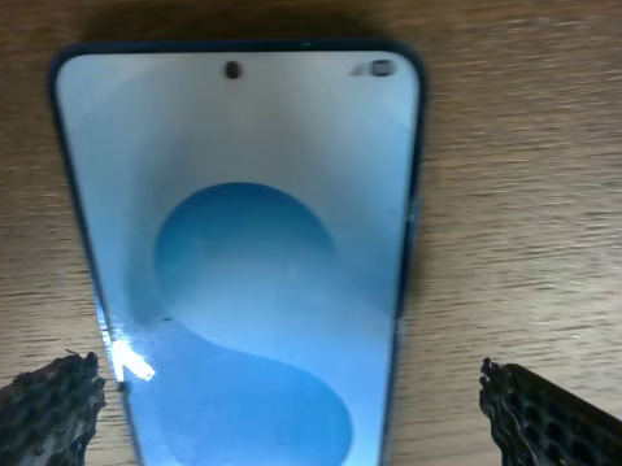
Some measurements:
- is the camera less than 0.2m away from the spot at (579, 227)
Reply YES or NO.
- YES
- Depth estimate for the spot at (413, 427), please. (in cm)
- 13.2cm
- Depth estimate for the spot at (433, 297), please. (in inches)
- 4.5in
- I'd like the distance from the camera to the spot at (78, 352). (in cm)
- 11.9cm
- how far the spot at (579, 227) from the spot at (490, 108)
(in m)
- 0.040m
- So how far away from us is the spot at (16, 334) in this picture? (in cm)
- 11.7cm
